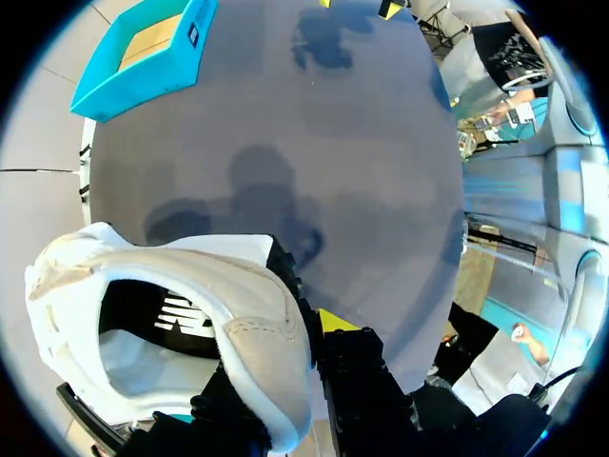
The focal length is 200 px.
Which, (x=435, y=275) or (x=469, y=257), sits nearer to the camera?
(x=435, y=275)

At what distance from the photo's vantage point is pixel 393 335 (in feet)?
1.448

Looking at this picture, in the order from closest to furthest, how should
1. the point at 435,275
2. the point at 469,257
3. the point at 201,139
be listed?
the point at 201,139
the point at 435,275
the point at 469,257

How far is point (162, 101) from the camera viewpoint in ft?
0.929

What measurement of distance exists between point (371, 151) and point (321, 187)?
12.9 centimetres

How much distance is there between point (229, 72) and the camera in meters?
0.296

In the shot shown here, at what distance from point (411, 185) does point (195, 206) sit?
1.442 ft

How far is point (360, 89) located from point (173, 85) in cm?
39.2

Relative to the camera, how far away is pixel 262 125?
1.071 ft

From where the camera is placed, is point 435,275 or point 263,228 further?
point 435,275

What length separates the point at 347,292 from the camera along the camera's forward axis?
1.311ft

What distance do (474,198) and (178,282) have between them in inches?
36.53

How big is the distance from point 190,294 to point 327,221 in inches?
12.56

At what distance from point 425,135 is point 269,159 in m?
0.363

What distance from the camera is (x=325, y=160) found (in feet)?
1.155

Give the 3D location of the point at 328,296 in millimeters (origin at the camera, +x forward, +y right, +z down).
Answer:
(395, 53, 129)

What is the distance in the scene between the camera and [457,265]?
0.437 m

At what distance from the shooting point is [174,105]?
29.1cm

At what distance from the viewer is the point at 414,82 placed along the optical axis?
342 mm

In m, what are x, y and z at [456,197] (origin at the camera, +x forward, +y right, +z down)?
(0.404, 0.397, -0.092)

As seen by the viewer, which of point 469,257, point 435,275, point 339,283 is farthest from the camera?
point 469,257

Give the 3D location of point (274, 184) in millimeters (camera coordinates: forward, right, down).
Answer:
(347, -50, -87)

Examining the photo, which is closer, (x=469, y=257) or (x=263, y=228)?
(x=263, y=228)
